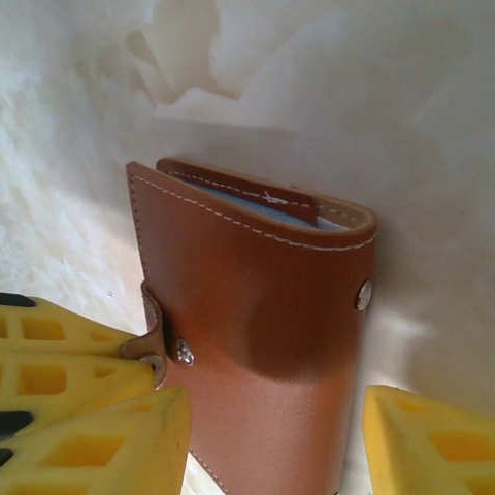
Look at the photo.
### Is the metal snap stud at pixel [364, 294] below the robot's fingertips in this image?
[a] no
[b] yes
a

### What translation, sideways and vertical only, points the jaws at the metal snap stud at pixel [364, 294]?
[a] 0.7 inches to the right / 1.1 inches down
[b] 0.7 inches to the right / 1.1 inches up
b

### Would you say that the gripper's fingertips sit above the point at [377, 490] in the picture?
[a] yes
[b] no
a

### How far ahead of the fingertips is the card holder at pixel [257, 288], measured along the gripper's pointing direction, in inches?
0.3 inches

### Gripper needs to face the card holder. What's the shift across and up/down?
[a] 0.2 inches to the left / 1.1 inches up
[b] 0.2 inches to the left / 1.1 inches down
a

